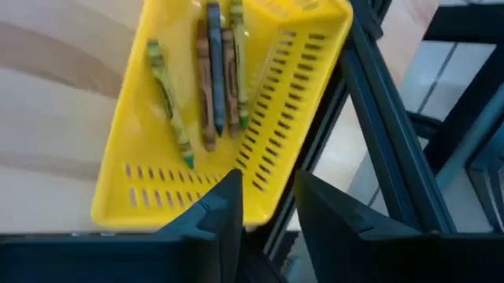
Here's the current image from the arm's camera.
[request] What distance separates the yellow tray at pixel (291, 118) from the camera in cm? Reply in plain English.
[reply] The camera is 18.5 cm from the yellow tray.
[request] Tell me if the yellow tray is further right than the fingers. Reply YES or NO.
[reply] YES
